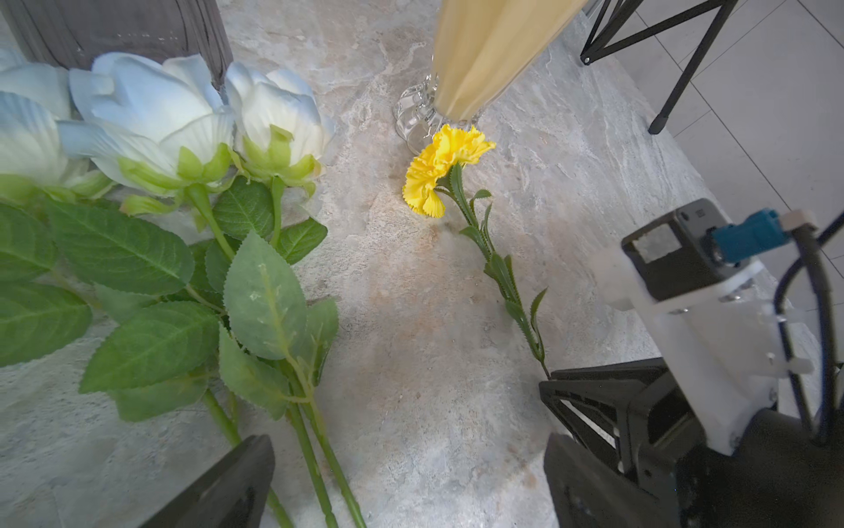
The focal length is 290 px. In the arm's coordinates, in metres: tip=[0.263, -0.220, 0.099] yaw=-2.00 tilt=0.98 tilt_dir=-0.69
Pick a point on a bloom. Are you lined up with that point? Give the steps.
Bloom: pixel (455, 145)
Spot straight below the gripper: (358, 438)
Gap right in the image ≈ 0.048 m
Gap up in the image ≈ 0.178 m
Image right, in the arm's axes = (cos(yaw), sin(yaw)) = (cos(-2.00), sin(-2.00)) = (-0.416, -0.909)
Image up, in the arm's axes = (-sin(yaw), cos(yaw)) = (0.909, -0.416)
Move = gap right × image right + gap up × image up = 0.048 × (-0.416, -0.909) + 0.178 × (0.909, -0.416) = (0.142, -0.118) m
Target = tip + move = (0.263, -0.220) + (0.142, -0.118) = (0.405, -0.338) m
Length of the move = √(0.142² + (-0.118)²) = 0.185 m
Lined up (within 0.02 m)? 0.185 ≥ 0.02, so no
